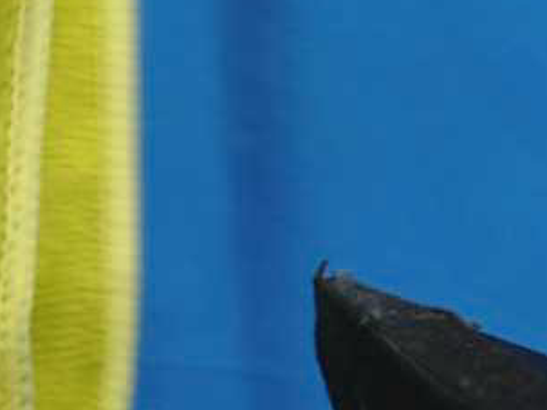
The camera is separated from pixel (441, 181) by 0.212 metres.
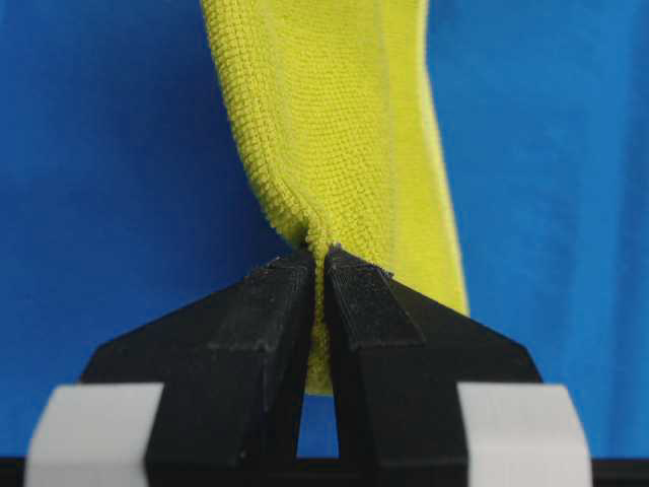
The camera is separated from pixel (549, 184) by 0.269 metres.
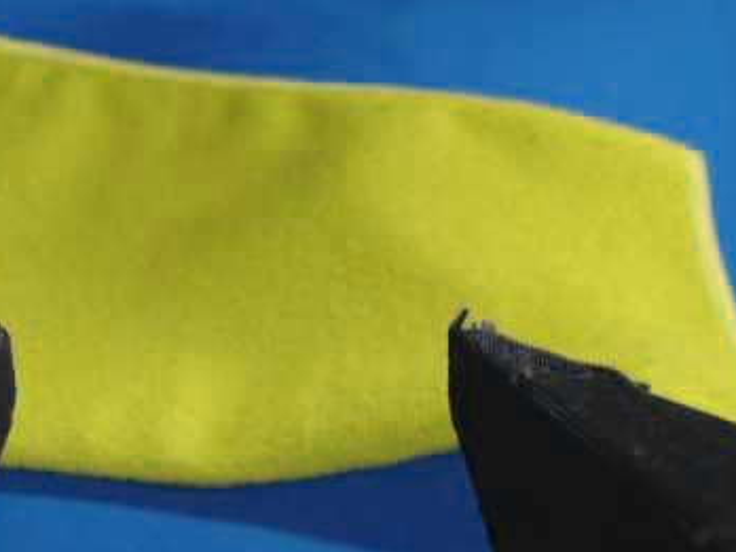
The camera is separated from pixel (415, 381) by 0.328 metres.
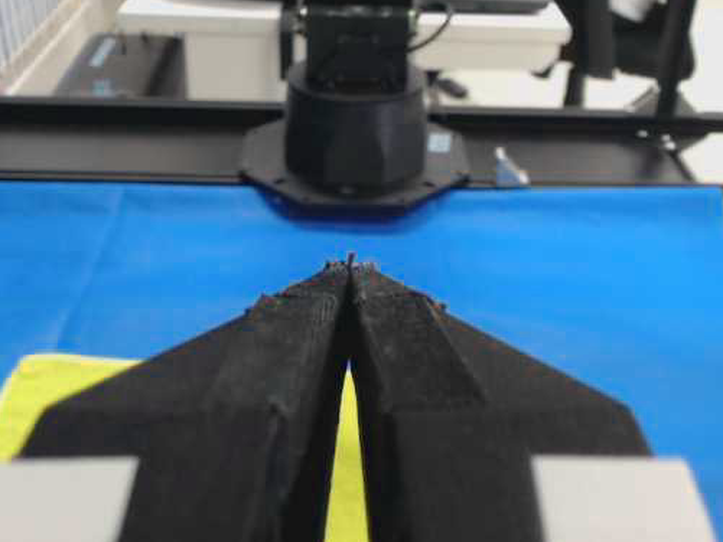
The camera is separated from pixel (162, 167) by 0.843 metres.
